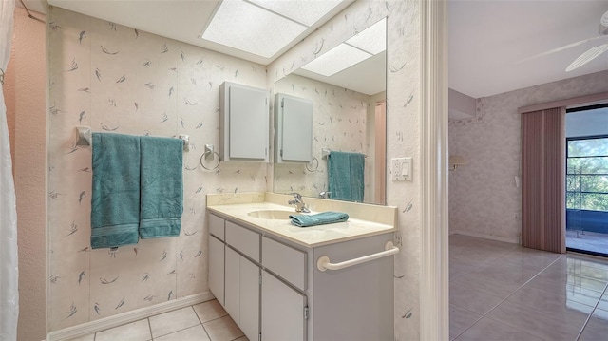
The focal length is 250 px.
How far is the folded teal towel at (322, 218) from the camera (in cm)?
148.1
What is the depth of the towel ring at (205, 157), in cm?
226.4
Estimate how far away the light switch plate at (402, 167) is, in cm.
138.1
